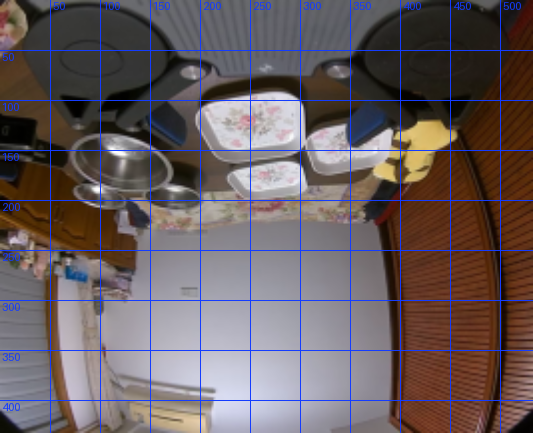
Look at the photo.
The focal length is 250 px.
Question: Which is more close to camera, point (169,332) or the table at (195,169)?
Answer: The table at (195,169) sits closer.

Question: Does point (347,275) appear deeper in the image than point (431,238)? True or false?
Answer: True

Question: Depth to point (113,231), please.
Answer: About 1.87 meters.

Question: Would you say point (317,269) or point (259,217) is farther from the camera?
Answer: Point (317,269) is the more distant one.

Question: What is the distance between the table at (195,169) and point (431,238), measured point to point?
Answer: Close to 0.97 meters.

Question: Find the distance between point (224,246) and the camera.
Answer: It's 2.28 meters away.

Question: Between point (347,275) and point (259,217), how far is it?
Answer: Just about 1.15 meters.

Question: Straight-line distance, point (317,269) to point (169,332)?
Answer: I'd say 1.51 meters.

